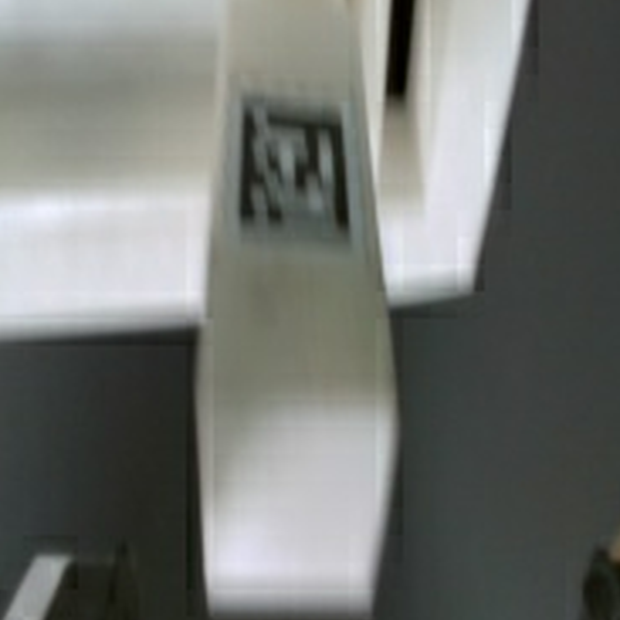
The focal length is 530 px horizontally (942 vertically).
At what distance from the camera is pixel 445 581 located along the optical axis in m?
0.32

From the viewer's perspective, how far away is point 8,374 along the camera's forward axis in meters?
0.21

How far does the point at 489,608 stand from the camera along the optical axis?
34.4 cm

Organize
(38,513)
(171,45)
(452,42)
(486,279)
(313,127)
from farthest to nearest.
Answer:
1. (38,513)
2. (486,279)
3. (171,45)
4. (452,42)
5. (313,127)

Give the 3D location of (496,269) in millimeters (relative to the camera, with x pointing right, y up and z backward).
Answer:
(75, 9, -214)

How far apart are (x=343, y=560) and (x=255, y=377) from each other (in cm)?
2.4

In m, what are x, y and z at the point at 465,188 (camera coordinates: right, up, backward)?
(0.046, 0.020, -0.157)

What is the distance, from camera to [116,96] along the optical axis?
16.2 cm

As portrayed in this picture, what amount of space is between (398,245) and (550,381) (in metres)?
0.12

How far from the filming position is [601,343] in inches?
9.47

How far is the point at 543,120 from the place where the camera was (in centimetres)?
18.6

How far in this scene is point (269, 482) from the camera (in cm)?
8.4

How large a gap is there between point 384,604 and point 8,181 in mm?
251

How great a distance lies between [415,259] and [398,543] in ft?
0.51

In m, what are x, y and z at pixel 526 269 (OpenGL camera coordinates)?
(0.088, 0.009, -0.216)

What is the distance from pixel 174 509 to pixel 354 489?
19.6 centimetres

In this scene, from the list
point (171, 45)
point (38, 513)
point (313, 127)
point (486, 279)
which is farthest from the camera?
point (38, 513)

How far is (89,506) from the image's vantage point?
0.833ft

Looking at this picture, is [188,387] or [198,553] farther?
[198,553]

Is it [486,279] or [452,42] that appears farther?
[486,279]

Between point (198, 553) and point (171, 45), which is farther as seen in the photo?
point (198, 553)

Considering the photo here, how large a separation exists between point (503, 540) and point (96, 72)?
25.6 centimetres

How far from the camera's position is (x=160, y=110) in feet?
0.53
